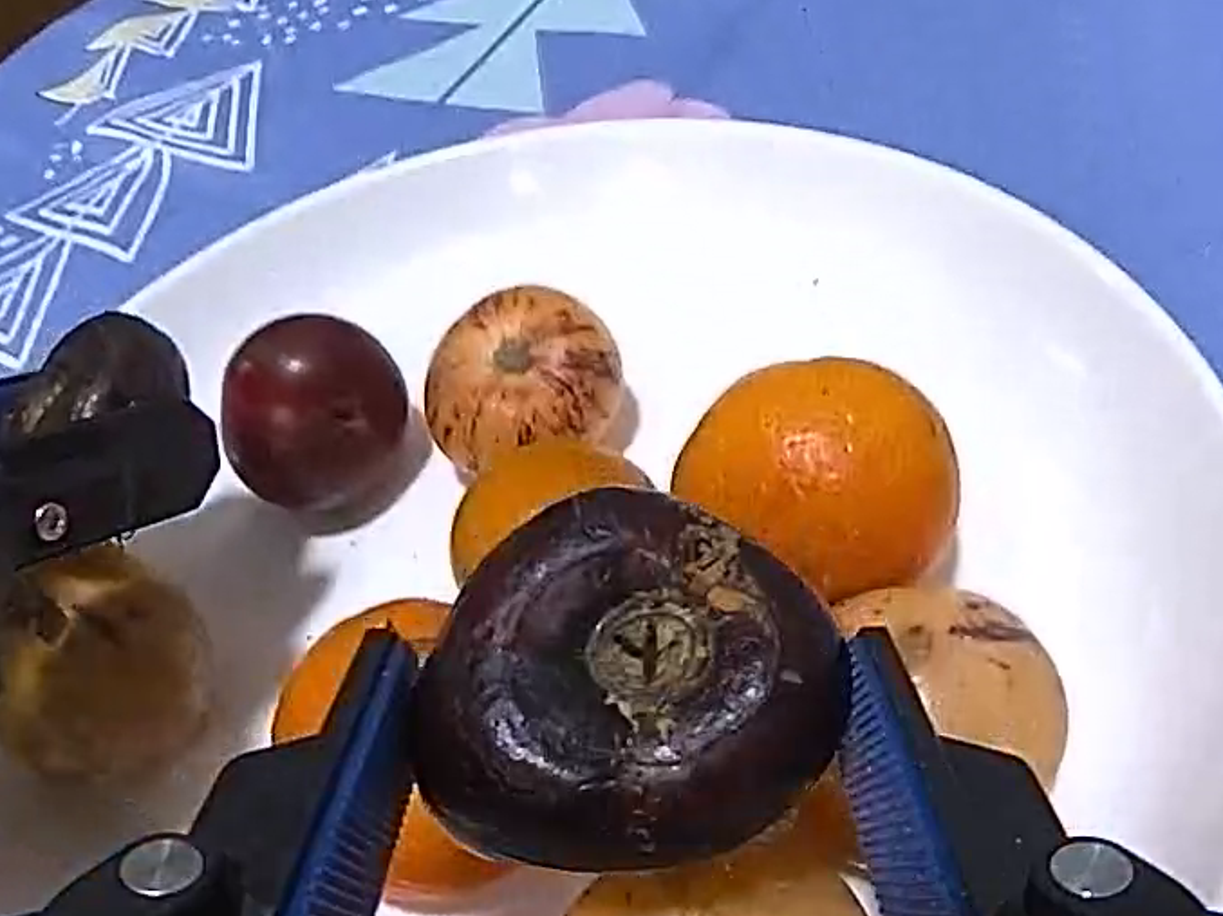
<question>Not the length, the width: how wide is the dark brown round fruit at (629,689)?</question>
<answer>roughly 1.6 in</answer>
